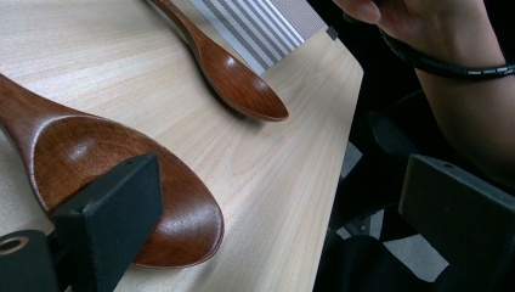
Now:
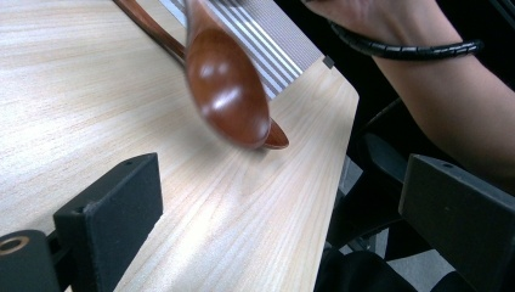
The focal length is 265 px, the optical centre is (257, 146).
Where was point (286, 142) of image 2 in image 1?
[285, 115]
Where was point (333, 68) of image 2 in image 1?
[337, 40]
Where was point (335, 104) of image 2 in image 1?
[339, 77]
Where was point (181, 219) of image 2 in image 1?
hidden
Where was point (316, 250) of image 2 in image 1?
[317, 239]
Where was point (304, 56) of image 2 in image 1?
[306, 25]
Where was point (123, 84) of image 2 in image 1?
[83, 33]
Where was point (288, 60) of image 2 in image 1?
[289, 26]
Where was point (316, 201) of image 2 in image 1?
[317, 183]
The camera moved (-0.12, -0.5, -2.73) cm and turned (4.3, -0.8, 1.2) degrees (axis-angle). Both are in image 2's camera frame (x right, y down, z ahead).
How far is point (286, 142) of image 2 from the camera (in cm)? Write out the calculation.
Same point in image 1: (285, 115)
Lens distortion: small
With the camera's turn undone = (285, 115) rotated by (-4.3, 0.8, -1.2) degrees = (288, 134)
Shift in y = 134 − 142 = -8 px, too small to triangulate
Estimated depth ≈ 19.2 cm
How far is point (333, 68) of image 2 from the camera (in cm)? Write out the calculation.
Same point in image 1: (337, 40)
Lens distortion: small
With the camera's turn undone = (337, 40) rotated by (-4.3, 0.8, -1.2) degrees = (337, 60)
Shift in y = 60 − 68 = -8 px, too small to triangulate
Estimated depth ≈ 46.2 cm
